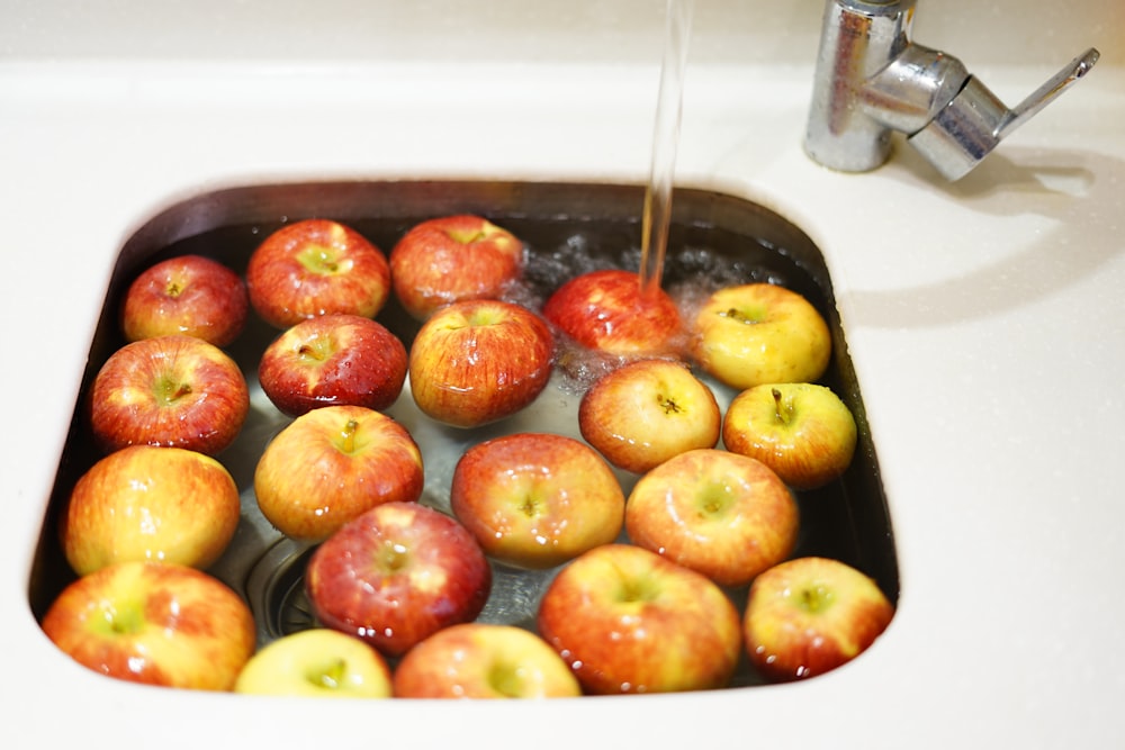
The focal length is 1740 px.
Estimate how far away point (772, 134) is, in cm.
91.8
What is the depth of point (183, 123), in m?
0.915
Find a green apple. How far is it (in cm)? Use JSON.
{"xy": [316, 667], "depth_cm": 68.8}
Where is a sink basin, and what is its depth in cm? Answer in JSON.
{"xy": [555, 249], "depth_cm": 91.1}
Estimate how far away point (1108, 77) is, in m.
0.942
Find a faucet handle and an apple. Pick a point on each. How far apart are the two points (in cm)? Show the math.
Faucet handle: at (987, 119), depth ≈ 84.0 cm
Apple: at (154, 626), depth ≈ 68.9 cm
Offset across the image ≈ 42.8 cm
Depth offset = 84.0 − 68.9 = 15.1 cm
Total distance = √(offset across the image² + depth offset²) = √(42.8² + 15.1²) = 45.4 cm
